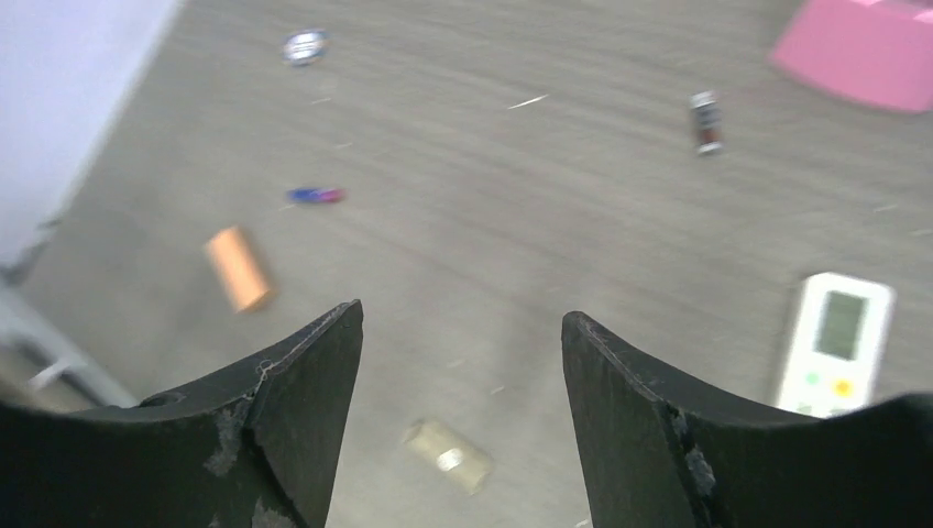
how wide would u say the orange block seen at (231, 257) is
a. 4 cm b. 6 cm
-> a
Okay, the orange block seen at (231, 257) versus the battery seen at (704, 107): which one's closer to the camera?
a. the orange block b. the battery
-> b
